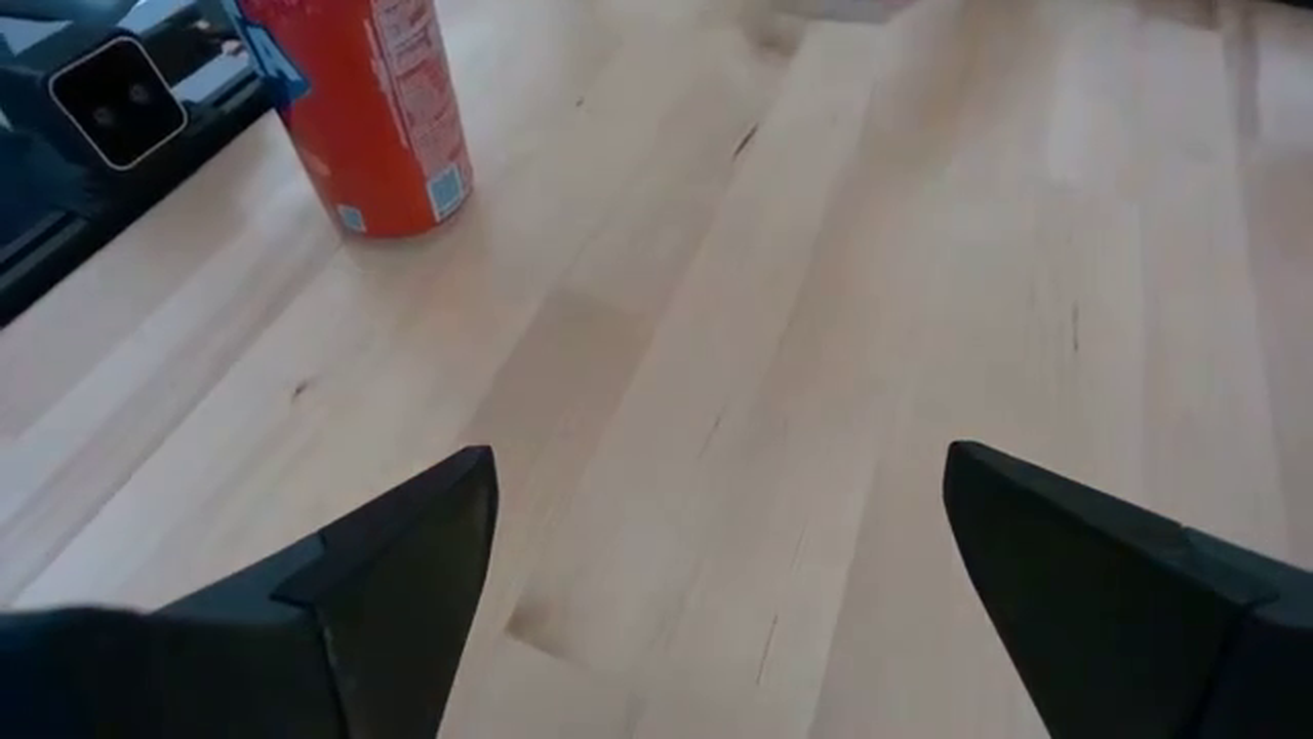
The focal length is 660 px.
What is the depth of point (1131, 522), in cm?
7.5
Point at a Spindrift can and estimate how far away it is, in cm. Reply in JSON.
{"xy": [349, 58], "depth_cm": 21.0}
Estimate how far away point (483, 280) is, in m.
0.274
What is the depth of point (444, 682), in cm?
8.7
